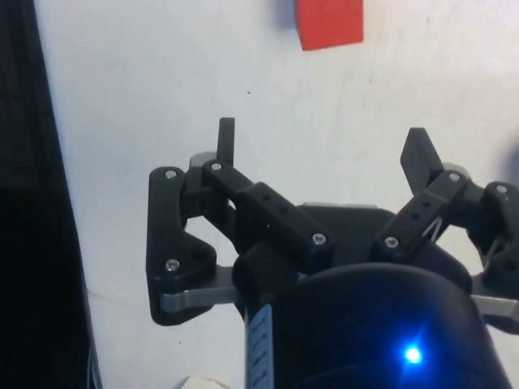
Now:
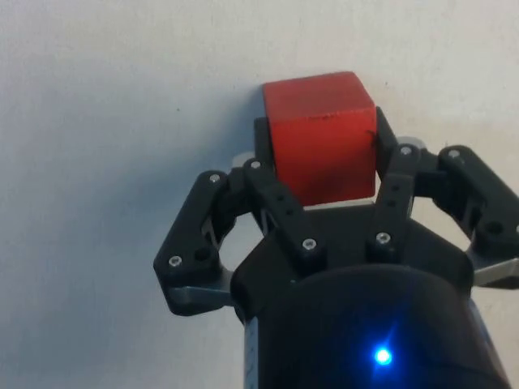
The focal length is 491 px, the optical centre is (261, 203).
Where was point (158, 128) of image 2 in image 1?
out of view
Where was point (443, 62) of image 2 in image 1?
out of view
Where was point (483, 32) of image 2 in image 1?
out of view
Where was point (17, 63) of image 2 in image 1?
out of view
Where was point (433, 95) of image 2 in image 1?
out of view
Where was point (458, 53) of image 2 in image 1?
out of view
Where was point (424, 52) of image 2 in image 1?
out of view
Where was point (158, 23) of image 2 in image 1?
out of view
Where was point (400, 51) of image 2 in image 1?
out of view
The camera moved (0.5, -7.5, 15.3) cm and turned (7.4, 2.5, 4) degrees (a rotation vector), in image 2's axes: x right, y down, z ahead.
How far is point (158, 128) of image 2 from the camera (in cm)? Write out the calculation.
Match in image 1: out of view, so can't triangulate
Depth ≈ 26.4 cm
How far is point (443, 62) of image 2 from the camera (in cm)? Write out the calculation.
Match in image 1: out of view, so can't triangulate
Depth ≈ 26.3 cm
